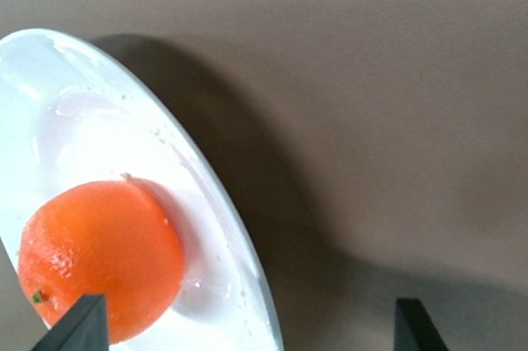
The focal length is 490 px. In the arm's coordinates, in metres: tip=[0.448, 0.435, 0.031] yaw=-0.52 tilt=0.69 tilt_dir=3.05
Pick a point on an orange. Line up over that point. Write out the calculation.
Orange: at (102, 236)
Going straight down, the gripper lands at: (262, 302)
Offset right in the image: about -0.080 m
Offset up in the image: about -0.001 m
Image right, in the arm's axes = (cos(yaw), sin(yaw)) = (cos(-0.52), sin(-0.52)) = (0.868, -0.497)
Image up, in the arm's axes = (-sin(yaw), cos(yaw)) = (0.497, 0.868)
Move = offset right * image right + offset up * image up = -0.080 * (0.868, -0.497) + (-0.001) * (0.497, 0.868) = (-0.070, 0.039) m
Target = tip + move = (0.448, 0.435) + (-0.070, 0.039) = (0.378, 0.474) m
Length of the move = sqrt((-0.070)^2 + 0.039^2) = 0.080 m
Lined up before moving (within 0.02 m)? 0.080 >= 0.02, so no
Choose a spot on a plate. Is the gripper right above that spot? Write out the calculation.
Plate: at (63, 119)
Going straight down, the gripper lands at: (262, 302)
Offset right in the image: about -0.149 m
Offset up in the image: about 0.027 m
Image right, in the arm's axes = (cos(yaw), sin(yaw)) = (cos(-0.52), sin(-0.52)) = (0.868, -0.497)
Image up, in the arm's axes = (-sin(yaw), cos(yaw)) = (0.497, 0.868)
Move = offset right * image right + offset up * image up = -0.149 * (0.868, -0.497) + 0.027 * (0.497, 0.868) = (-0.116, 0.097) m
Target = tip + move = (0.448, 0.435) + (-0.116, 0.097) = (0.332, 0.532) m
Length of the move = sqrt((-0.116)^2 + 0.097^2) = 0.151 m
Lined up (within 0.02 m)? 0.151 >= 0.02, so no
